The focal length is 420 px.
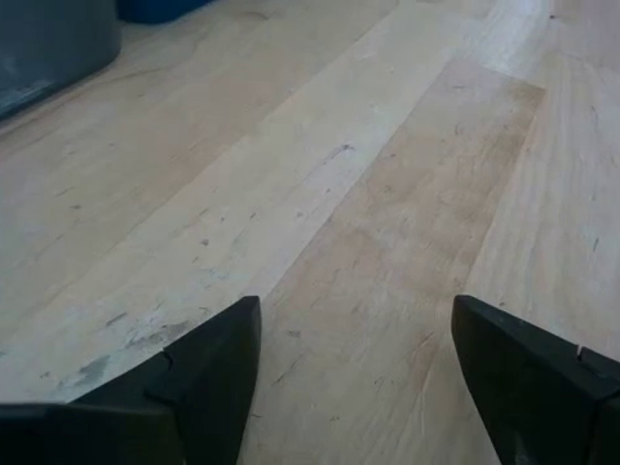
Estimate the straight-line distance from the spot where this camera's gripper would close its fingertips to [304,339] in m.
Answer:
0.016

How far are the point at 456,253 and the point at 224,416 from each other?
89mm

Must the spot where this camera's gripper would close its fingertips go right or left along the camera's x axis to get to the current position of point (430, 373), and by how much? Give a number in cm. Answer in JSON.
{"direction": "right", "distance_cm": 2.0}

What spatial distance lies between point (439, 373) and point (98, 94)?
0.160 metres

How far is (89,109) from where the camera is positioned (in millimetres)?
160

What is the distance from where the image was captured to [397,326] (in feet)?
0.380

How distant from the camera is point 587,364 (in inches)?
2.60

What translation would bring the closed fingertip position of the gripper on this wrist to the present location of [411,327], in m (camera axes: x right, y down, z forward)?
(0.017, 0.006, 0.007)

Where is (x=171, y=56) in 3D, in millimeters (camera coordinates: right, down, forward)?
(-63, -79, 189)

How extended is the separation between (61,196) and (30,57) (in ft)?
0.191

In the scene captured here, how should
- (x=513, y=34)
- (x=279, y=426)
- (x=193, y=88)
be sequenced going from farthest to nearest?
(x=513, y=34)
(x=193, y=88)
(x=279, y=426)

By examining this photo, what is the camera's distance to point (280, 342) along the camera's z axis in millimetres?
110

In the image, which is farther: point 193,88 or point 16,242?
point 193,88

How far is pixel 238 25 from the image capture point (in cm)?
21.3

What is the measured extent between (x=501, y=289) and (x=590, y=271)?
34 mm

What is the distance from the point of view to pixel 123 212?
0.431 ft

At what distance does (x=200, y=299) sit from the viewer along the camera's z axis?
116 mm

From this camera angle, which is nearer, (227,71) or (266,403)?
(266,403)

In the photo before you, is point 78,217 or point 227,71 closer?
point 78,217

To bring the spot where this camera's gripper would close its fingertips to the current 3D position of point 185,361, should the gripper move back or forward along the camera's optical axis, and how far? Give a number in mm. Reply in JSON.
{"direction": "back", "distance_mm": 39}

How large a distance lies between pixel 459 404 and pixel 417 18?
21.6 centimetres

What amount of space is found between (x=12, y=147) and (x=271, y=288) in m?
0.105

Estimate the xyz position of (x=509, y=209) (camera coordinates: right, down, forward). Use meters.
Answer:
(0.072, -0.008, 0.149)

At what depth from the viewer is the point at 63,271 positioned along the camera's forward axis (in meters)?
0.116

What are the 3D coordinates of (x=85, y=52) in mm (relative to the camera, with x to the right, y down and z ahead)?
(-90, -72, 168)

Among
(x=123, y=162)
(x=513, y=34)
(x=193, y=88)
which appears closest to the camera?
(x=123, y=162)

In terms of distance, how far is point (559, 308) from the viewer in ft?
0.408
